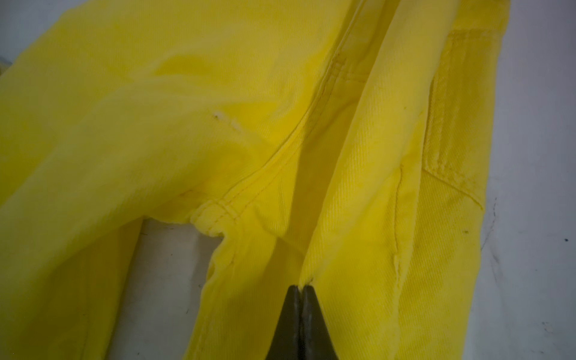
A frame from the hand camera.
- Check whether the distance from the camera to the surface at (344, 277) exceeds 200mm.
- No
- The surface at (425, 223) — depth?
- Maybe 116mm.
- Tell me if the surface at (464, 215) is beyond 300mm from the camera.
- No
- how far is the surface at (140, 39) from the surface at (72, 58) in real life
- About 48mm apart.
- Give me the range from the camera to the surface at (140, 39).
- It's 146mm away.
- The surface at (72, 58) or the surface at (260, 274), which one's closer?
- Pretty sure it's the surface at (260, 274).
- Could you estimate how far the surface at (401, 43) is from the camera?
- 108mm.
